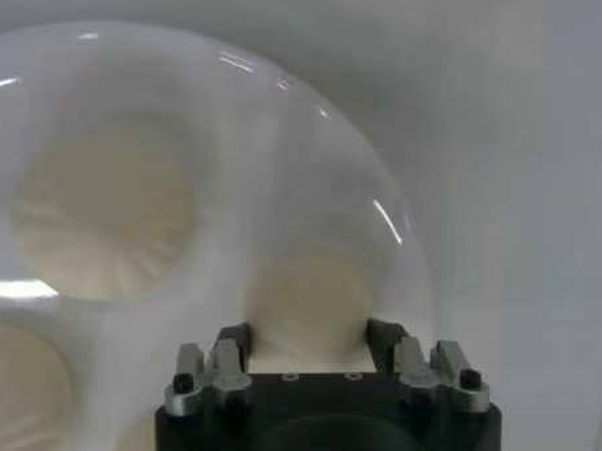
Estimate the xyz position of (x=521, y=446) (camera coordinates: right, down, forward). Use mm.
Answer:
(152, 152, 299)

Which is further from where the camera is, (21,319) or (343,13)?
(343,13)

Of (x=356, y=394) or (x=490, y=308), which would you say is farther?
(x=490, y=308)

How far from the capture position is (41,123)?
0.654 feet

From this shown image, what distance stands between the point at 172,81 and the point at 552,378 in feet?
1.007

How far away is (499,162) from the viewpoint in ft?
0.904

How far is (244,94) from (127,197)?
0.078 metres

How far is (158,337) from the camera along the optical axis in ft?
0.751

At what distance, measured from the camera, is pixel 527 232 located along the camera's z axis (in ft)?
0.934

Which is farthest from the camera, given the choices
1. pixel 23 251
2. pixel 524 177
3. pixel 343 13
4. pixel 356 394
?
pixel 524 177

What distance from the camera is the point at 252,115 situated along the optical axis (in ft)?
0.727

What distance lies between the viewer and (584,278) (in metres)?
0.299

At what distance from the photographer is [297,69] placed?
240 mm

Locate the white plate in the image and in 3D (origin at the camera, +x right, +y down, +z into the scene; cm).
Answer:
(394, 206), at (5.1, -1.0, 23.8)

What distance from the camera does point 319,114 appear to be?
223 mm

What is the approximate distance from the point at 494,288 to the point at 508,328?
0.030 meters

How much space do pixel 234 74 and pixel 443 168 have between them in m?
0.136

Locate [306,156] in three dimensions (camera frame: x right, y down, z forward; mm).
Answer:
(3, -36, 230)
